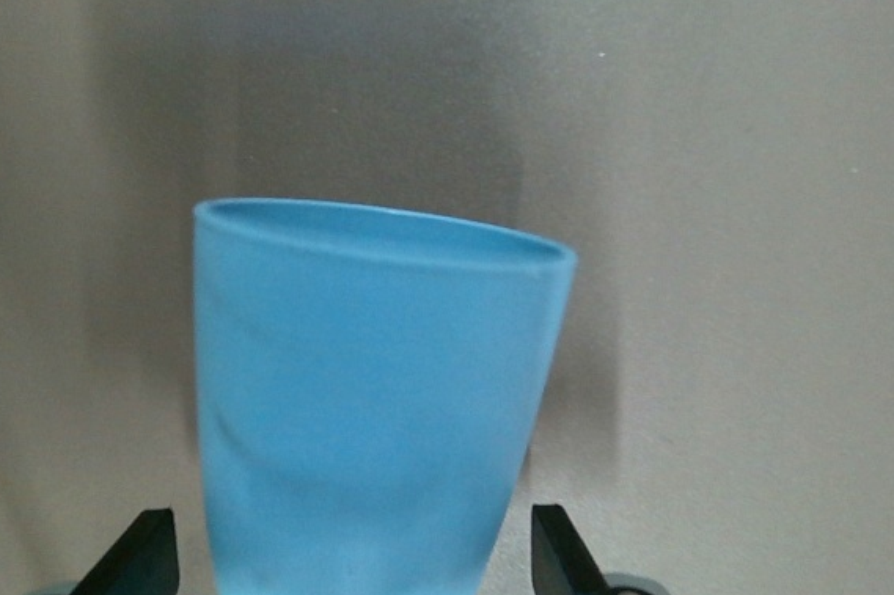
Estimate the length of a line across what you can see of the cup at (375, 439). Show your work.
True size: about 8.2 cm
Edge pixels: (200, 439), (528, 439)
Size in the image = 528 - 200 = 328 px
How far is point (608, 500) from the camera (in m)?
0.16
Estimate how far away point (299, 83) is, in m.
0.17
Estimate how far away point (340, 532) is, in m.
0.14
